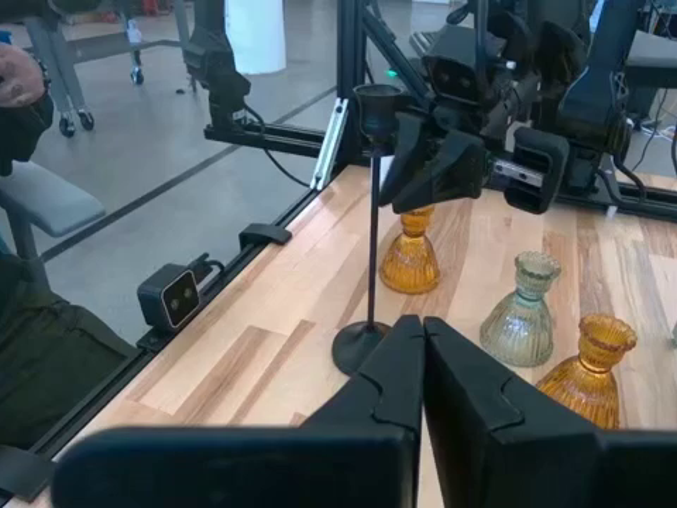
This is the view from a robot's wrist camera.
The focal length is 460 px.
What's the spatial distance between the spot at pixel column 350, row 168 and the spot at pixel column 628, row 35 in mm? Leave out the unit.
413
how far is it the spot at pixel column 191, row 421 to the spot at pixel column 418, row 164
(in mm) Leave out the unit.
256
Distance of the spot at pixel column 191, row 421 from the lens in mm? Leave out the unit.
355
For this photo, is the spot at pixel column 418, row 164 or the spot at pixel column 270, row 88 closer to the camera?
spot at pixel column 418, row 164
From where this photo was taken, how far away is the spot at pixel column 628, row 35 in mm? Leave out the unit.
533
Which has the lower depth value, the spot at pixel column 322, row 86 or the spot at pixel column 350, row 168?
spot at pixel column 350, row 168
what is distance of the spot at pixel column 435, row 384 to the camera
(in mm) Leave out the unit.
84
